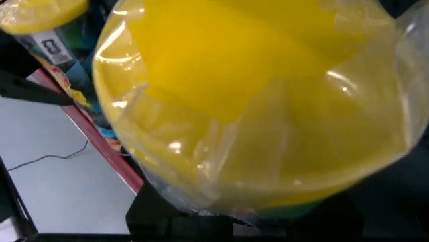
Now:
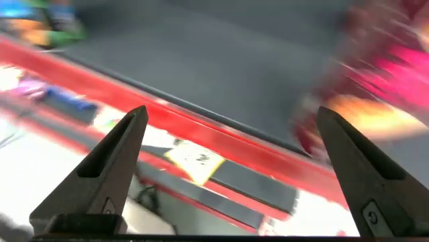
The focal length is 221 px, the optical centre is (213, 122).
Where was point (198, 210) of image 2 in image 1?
out of view
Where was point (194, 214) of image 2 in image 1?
out of view
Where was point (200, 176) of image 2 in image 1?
out of view
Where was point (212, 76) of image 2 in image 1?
out of view
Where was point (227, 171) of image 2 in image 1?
out of view
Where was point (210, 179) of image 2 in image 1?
out of view
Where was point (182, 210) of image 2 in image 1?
out of view
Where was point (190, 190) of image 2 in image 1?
out of view
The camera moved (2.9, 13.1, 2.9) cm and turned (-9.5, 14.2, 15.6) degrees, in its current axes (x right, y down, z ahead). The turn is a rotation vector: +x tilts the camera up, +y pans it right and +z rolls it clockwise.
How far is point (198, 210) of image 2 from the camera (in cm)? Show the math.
Same point in image 1: out of view, so can't triangulate
Depth ~ 104.1 cm
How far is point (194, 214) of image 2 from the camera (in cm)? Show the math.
Same point in image 1: out of view, so can't triangulate
Depth ~ 103.5 cm
